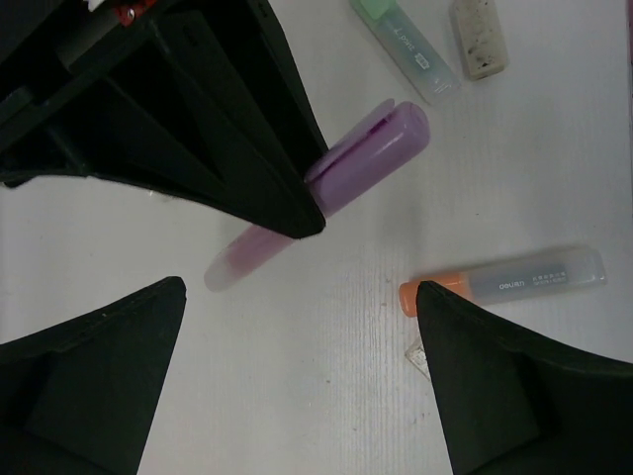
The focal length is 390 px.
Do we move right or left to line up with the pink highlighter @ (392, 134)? Right
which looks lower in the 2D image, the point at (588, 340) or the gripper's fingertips The point at (588, 340)
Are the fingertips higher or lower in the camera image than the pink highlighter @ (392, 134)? Lower
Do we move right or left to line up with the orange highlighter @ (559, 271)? Right
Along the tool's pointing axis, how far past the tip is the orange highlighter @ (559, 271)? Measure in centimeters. 4.7 centimeters
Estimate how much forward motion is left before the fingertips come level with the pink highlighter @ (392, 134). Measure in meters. 0.017 meters
